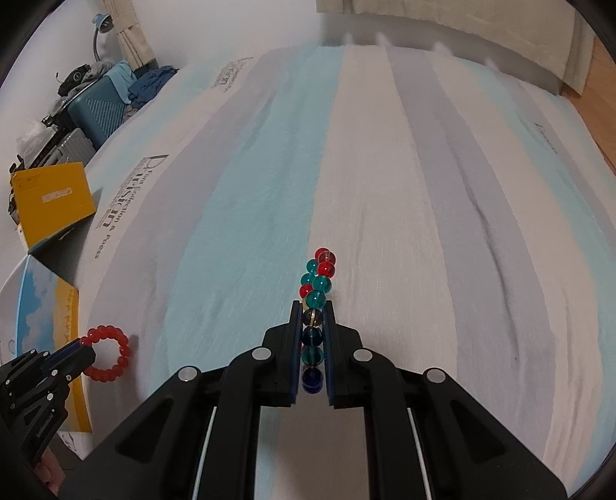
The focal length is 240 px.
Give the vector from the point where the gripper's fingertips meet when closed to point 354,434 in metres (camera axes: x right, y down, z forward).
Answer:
(0.030, 0.110, 0.016)

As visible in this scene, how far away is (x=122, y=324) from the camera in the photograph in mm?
204

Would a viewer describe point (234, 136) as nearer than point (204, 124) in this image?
Yes

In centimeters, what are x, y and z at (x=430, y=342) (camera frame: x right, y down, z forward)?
(10.0, 7.9, 17.7)

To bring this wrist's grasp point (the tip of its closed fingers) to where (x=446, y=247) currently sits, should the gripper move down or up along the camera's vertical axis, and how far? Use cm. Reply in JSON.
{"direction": "up", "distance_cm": 4.0}

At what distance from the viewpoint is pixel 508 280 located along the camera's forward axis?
0.195m

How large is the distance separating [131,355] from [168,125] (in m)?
0.575

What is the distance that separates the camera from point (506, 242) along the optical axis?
8.70 inches

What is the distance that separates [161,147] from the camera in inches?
16.58

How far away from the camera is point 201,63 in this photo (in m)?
0.693

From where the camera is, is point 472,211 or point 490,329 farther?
point 472,211

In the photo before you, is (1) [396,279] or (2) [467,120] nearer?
(1) [396,279]

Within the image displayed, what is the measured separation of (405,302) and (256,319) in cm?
13.6

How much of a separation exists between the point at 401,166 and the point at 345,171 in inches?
3.17

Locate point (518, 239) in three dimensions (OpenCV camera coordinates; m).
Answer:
(0.262, -0.015, 0.221)

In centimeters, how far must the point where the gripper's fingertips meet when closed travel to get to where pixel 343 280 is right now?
9.3

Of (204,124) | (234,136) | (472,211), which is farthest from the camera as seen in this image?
(204,124)

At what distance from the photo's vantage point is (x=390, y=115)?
1.252 feet

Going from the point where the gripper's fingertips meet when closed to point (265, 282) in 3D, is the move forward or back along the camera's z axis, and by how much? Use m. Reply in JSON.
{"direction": "forward", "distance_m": 0.096}

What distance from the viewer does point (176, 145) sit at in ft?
1.345

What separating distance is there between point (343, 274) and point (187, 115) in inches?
23.47

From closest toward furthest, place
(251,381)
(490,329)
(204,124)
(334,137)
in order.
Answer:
(251,381) → (490,329) → (334,137) → (204,124)

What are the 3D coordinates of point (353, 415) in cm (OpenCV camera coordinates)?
(3.1, 13.1, 15.4)

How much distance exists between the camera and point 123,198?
33.8cm

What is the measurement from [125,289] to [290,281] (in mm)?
220

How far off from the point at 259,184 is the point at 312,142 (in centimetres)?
11.7

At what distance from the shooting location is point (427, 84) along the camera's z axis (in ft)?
1.527
